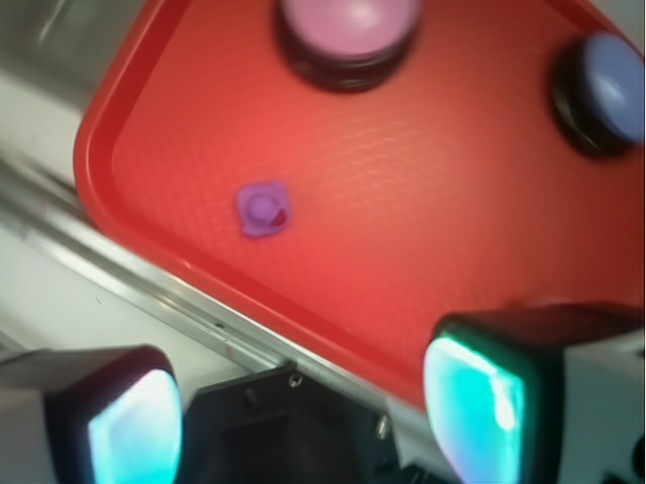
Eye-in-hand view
- estimated 3D distance, the metal rail at (152, 292) to the pink dome button at (348, 30): 201 millimetres
- the tiny glossy purple rubber duck at (264, 209) camera depth: 209 millimetres
- the purple button at (608, 91) z-depth: 195 millimetres
- the metal rail at (152, 292) depth value: 210 millimetres
- the pink dome button at (348, 30) depth estimate: 191 millimetres
